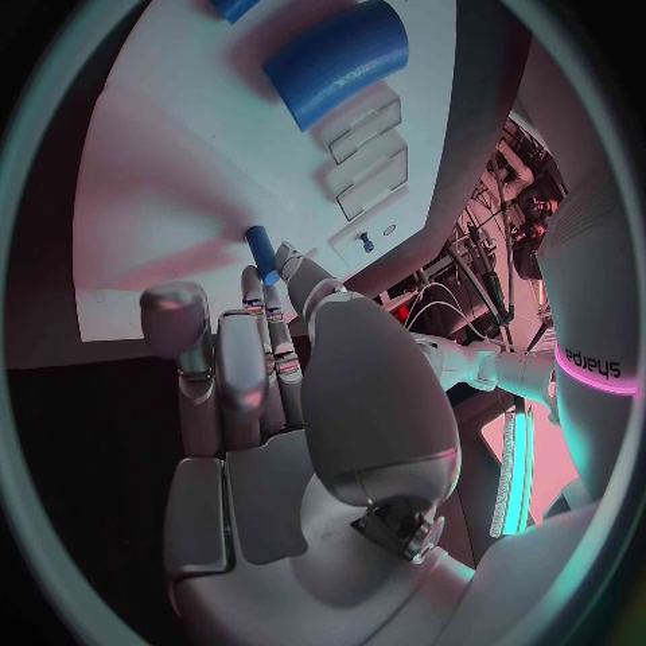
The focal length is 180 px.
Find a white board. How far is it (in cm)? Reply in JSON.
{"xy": [175, 202], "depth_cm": 8.5}
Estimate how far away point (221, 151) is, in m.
0.078
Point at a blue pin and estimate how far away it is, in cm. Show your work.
Location: (261, 255)
Opposite edges: (252, 226), (274, 284)
Size in the image = sqrt((274 - 252)^2 + (284 - 226)^2) = 62 px
Actual size: about 4.6 cm
Depth = focal length * actual size / size in the image = 180 * 4.6 / 62 = 13.4 cm
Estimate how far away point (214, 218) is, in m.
0.114
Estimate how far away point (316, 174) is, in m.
0.126
